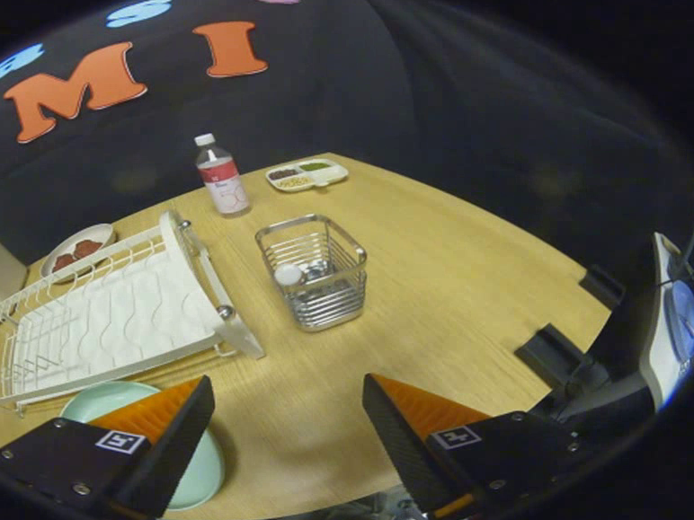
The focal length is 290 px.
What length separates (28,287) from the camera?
0.806ft

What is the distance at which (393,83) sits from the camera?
0.77m

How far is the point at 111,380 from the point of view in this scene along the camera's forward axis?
18.8 cm

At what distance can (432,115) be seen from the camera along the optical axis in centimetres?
82.9

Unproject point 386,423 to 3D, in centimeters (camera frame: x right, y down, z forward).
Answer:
(2.0, 7.5, 10.2)

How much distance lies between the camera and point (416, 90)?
2.641ft

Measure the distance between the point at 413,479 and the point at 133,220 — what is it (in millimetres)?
722

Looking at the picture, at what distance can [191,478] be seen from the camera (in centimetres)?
14.2

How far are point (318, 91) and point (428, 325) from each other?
2.486ft

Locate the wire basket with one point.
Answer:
(314, 274)

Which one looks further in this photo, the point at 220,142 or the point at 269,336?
the point at 220,142

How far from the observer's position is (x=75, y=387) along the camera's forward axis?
0.552 feet

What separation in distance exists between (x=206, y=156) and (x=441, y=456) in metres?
0.49

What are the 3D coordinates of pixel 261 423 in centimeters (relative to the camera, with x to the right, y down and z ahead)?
(-6.5, 15.9, 20.5)

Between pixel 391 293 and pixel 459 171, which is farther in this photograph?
pixel 459 171

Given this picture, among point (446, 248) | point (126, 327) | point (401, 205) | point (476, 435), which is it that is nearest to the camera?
point (476, 435)

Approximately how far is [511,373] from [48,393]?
19.24 inches

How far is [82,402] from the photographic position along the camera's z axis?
0.543ft
